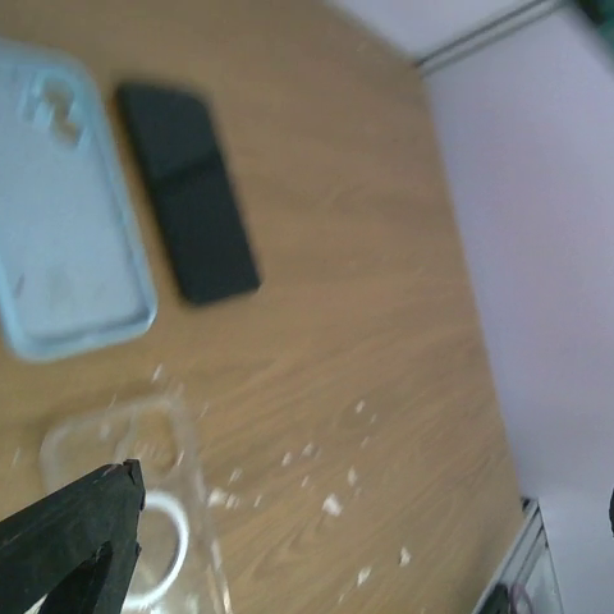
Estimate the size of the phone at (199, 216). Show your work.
True size ≈ 14.4 cm
Edge pixels: (155, 85), (226, 296)
Apparent size = √((226 - 155)² + (296 - 85)²) = 223 px
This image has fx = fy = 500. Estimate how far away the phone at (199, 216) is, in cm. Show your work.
Distance = focal length · true size / apparent size = 500 · 14.4 / 223 = 32.3 cm
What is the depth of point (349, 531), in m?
0.408
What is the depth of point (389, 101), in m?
0.632
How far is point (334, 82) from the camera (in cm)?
52.8
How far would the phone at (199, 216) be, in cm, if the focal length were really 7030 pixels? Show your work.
Distance = focal length · true size / apparent size = 7030 · 14.4 / 223 = 454.0 cm
